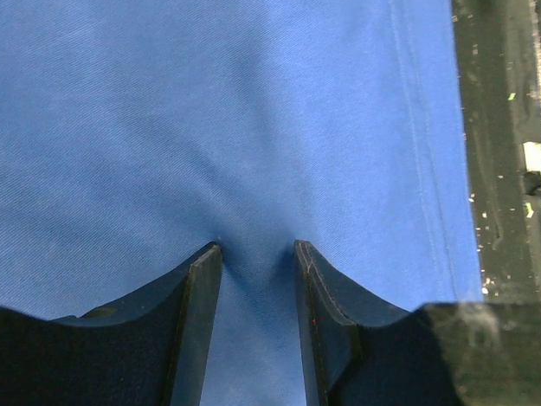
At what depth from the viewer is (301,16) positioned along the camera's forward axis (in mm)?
149

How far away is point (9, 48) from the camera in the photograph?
0.393 feet

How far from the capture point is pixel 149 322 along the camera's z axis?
6.6 cm

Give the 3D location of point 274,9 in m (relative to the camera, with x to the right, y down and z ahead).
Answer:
(0.002, -0.083, 0.145)

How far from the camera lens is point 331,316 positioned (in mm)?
68

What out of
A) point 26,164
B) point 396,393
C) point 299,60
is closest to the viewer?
point 396,393

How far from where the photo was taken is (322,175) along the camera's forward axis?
6.16 inches

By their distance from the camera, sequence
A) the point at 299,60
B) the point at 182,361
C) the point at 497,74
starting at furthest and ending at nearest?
1. the point at 497,74
2. the point at 299,60
3. the point at 182,361

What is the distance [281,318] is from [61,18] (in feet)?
0.487

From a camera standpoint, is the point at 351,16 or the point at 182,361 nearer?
the point at 182,361

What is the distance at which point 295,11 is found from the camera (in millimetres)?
148

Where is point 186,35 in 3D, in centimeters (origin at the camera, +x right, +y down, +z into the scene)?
(-3.4, -6.7, 13.6)

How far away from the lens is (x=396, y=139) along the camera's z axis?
6.57 inches

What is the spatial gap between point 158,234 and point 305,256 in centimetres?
6.0

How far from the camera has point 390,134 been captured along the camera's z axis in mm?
166

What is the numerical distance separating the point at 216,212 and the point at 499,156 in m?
0.163

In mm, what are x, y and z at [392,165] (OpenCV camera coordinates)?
(60, -18, 166)

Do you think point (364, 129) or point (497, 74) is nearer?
point (364, 129)

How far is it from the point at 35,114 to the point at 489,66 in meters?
0.220

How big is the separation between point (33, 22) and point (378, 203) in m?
0.158

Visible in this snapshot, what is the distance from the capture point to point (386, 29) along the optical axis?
0.533 feet

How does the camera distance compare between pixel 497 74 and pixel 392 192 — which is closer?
pixel 392 192
